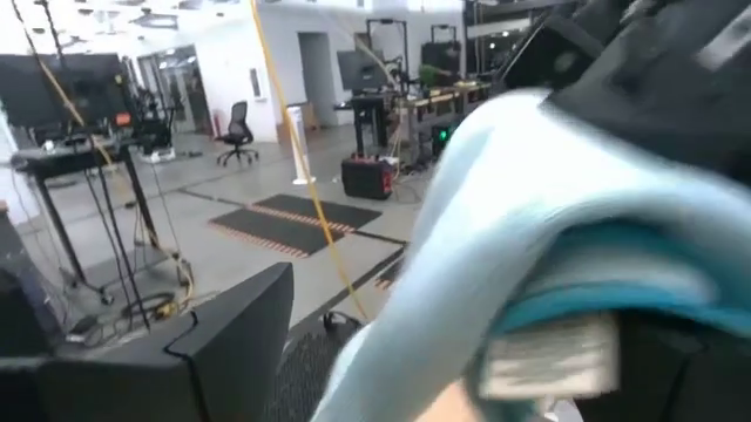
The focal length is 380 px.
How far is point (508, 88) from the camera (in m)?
0.211
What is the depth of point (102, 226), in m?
3.506
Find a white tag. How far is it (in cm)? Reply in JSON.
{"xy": [552, 351], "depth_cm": 7.7}
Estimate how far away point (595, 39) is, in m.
0.188
